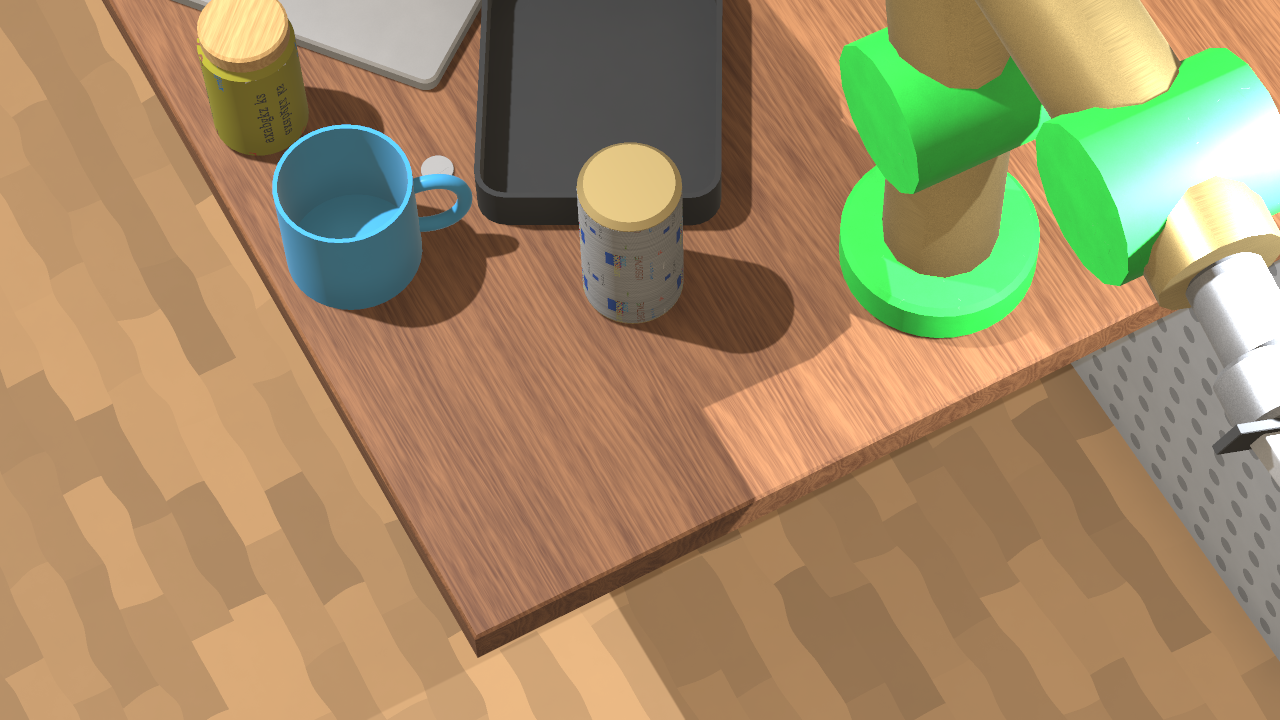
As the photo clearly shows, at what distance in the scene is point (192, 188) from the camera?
332.9 centimetres

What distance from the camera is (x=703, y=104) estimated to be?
2317 mm

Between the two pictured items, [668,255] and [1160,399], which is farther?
[1160,399]

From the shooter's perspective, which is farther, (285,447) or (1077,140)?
(285,447)

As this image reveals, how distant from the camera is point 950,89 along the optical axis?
203.5cm

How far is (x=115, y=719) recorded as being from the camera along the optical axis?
3053 millimetres

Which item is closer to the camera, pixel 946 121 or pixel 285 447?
pixel 946 121

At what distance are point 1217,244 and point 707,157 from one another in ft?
1.758

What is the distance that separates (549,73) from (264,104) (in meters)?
0.204

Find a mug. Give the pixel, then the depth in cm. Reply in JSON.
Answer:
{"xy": [355, 215], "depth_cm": 227.8}

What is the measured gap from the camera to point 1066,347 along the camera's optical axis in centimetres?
222.5

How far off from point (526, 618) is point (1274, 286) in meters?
0.543

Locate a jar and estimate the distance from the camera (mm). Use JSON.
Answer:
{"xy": [252, 75], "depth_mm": 2224}

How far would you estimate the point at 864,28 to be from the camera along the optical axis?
2349mm

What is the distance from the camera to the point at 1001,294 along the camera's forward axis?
7.231 feet

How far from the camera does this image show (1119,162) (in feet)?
6.039

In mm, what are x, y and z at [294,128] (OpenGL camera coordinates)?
(-231, 155, -2293)

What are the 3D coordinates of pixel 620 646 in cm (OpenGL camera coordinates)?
(-1.7, -25.7, -307.9)

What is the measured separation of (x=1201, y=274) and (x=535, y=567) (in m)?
0.506
